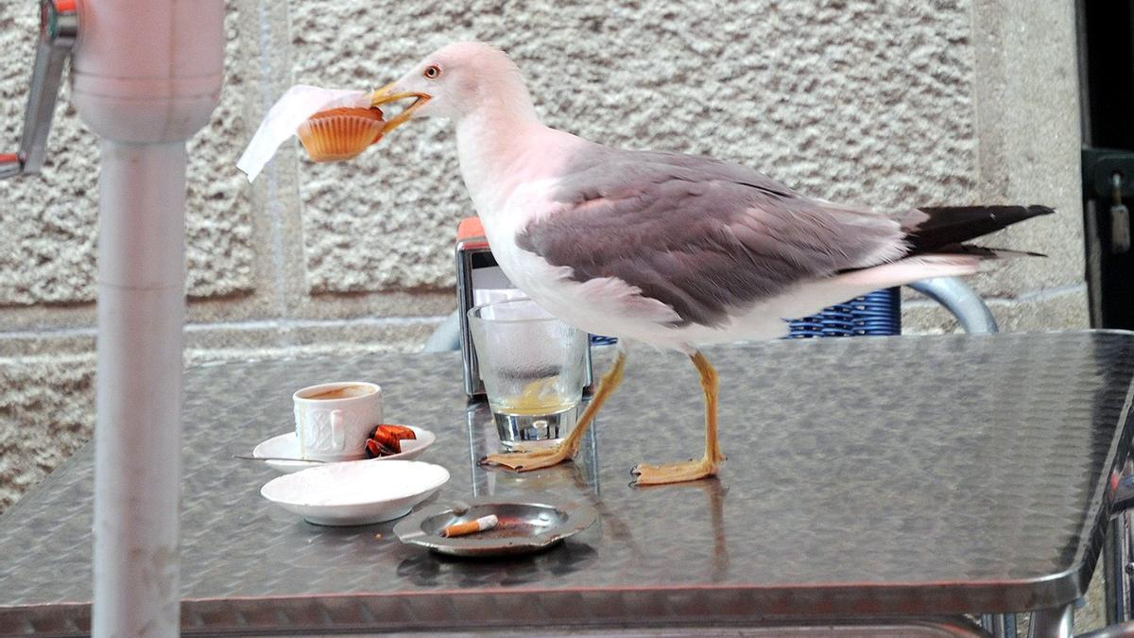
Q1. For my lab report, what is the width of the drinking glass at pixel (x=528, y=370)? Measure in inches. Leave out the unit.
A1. 3.0

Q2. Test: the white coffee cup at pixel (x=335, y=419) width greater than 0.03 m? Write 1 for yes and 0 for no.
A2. 1

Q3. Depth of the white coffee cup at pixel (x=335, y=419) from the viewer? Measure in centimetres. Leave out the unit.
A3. 147.9

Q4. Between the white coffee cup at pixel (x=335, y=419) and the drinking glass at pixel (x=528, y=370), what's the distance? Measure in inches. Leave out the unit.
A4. 5.7

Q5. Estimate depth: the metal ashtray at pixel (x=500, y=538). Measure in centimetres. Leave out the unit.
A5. 129.2

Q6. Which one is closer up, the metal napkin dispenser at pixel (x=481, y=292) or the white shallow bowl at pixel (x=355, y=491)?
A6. white shallow bowl

